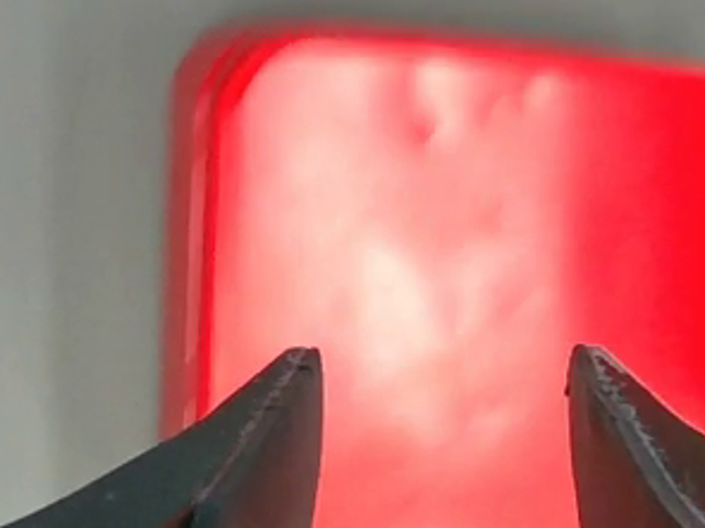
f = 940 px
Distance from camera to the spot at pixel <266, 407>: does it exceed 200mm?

no

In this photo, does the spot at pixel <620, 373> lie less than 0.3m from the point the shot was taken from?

yes

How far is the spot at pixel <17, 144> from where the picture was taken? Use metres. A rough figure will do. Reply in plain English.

The spot at pixel <17, 144> has a depth from the camera of 0.27m.

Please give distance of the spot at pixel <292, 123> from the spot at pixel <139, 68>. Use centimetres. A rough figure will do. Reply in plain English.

A straight line from the spot at pixel <292, 123> to the spot at pixel <139, 68> would be 7cm long.

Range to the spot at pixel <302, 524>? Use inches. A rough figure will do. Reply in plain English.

In camera coordinates, the spot at pixel <302, 524> has a depth of 5in.

